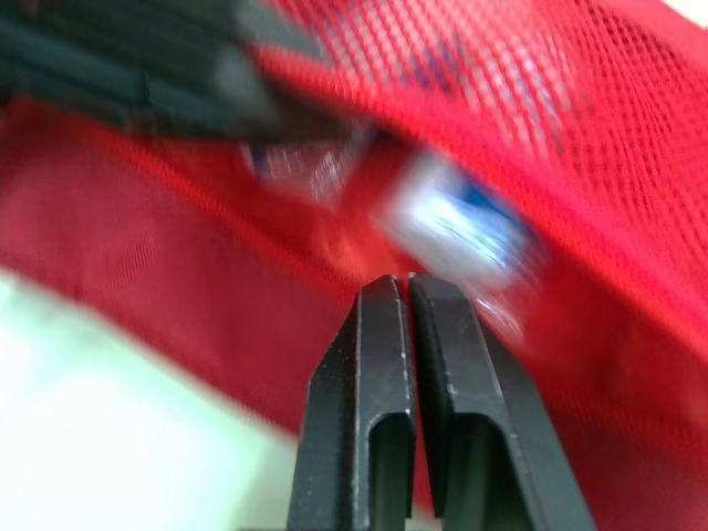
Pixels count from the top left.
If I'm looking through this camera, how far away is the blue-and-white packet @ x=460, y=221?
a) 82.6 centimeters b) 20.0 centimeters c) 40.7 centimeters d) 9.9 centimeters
d
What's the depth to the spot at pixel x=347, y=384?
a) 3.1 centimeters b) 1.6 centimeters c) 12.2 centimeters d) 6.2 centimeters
d
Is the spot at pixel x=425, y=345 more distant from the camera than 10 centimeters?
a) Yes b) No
b
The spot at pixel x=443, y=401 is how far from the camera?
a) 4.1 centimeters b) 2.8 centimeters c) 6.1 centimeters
c
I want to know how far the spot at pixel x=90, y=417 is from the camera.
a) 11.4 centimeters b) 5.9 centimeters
a
